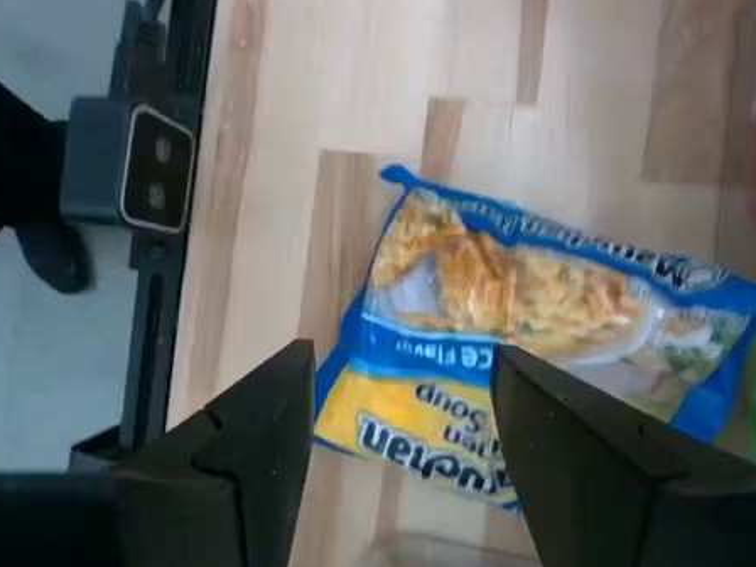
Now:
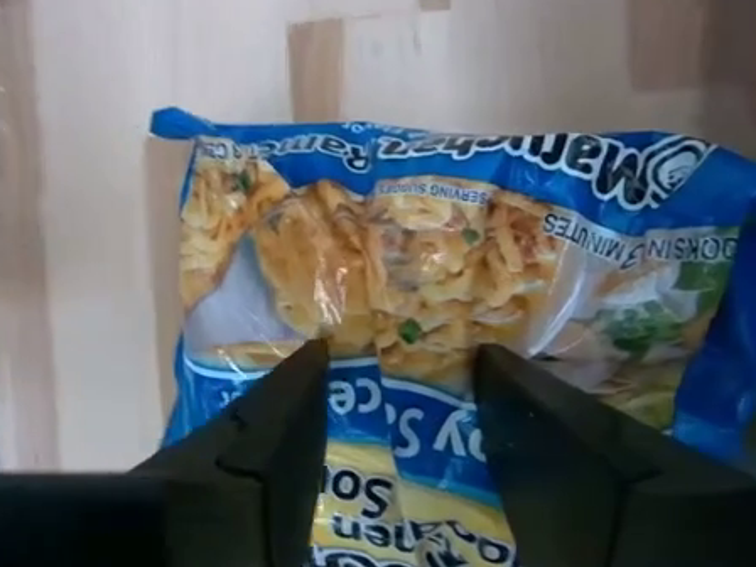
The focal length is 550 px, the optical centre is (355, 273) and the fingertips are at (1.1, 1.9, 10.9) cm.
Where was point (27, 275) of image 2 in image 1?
[223, 226]
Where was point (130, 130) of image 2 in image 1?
[312, 146]
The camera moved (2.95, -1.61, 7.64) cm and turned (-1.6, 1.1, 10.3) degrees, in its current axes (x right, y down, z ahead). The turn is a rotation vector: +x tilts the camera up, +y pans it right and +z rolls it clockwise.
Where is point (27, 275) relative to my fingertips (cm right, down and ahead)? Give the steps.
In image 1: (223, 226)
Lens distortion: small
Without the rotation = (223, 226) rotated by (1.6, -1.1, -10.3) degrees = (204, 236)
Parallax in x = 204 − 27 = 177 px
Pixels from centre = 204 − 355 = -151 px
Depth = (focal length × move right − pixels from centre × move ahead) / parallax = (550 × 2.95 − (-151) × 7.64) / 177 = (1622.5 − (-1153.64)) / 177 = 2776.14 / 177 = 15.7 cm
Right of the camera = (x − centre x) × depth / focal length = (27 − 355) × 15.7 / 550 = -9.4 cm
Down from the camera = (y − centre y) × depth / focal length = (275 − 273) × 15.7 / 550 = 0.1 cm
Offset = (right, down, depth) − fingertips = (-9.4, 0.1, 15.7) − (1.1, 1.9, 10.9) = (-10.5, -1.8, 4.8) cm
Between the fingers? no
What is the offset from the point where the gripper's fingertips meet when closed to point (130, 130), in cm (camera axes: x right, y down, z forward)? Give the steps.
In image 1: (312, 146)
Lens distortion: small
Without the rotation = (312, 146) rotated by (1.6, -1.1, -10.3) degrees = (277, 140)
Parallax in x = 277 − 130 = 147 px
Pixels from centre = 277 − 355 = -78 px
Depth = (focal length × move right − pixels from centre × move ahead) / parallax = (550 × 2.95 − (-78) × 7.64) / 147 = (1622.5 − (-595.92)) / 147 = 2218.42 / 147 = 15.1 cm
Right of the camera = (x − centre x) × depth / focal length = (130 − 355) × 15.1 / 550 = -6.2 cm
Down from the camera = (y − centre y) × depth / focal length = (130 − 273) × 15.1 / 550 = -3.9 cm
Offset = (right, down, depth) − fingertips = (-6.2, -3.9, 15.1) − (1.1, 1.9, 10.9) = (-7.3, -5.8, 4.2) cm
Between the fingers? no
